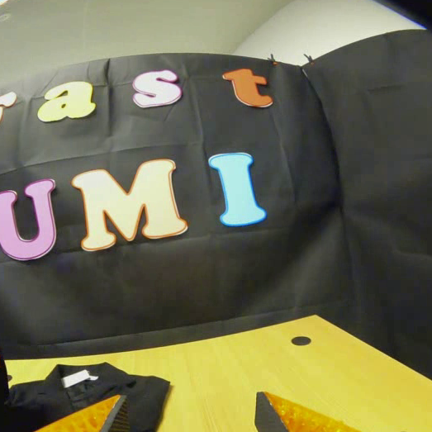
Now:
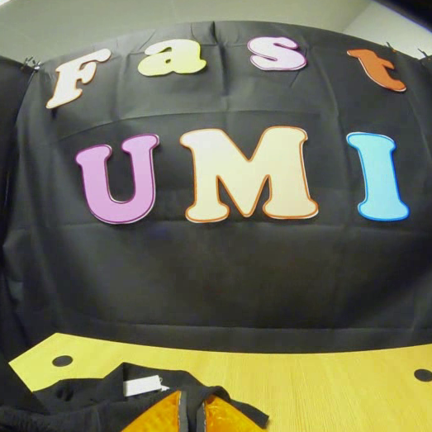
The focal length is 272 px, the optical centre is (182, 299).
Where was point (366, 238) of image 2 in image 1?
[231, 242]
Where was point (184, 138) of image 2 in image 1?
[75, 180]
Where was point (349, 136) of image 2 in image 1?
[211, 159]
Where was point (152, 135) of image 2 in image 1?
[49, 180]
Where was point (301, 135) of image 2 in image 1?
[170, 165]
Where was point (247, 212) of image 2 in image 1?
[130, 237]
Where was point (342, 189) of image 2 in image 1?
[206, 205]
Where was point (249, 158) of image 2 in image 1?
[127, 191]
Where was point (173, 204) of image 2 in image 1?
[71, 238]
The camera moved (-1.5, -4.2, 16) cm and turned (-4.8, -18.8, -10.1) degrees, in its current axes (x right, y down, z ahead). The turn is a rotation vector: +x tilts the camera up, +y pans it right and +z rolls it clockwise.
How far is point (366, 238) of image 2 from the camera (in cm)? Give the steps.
Same point in image 1: (231, 242)
Lens distortion: too large to triangulate
Depth by eye ~ 60.8 cm
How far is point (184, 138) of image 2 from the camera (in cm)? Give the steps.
Same point in image 1: (75, 180)
Lens distortion: too large to triangulate
Depth by eye ~ 64.6 cm
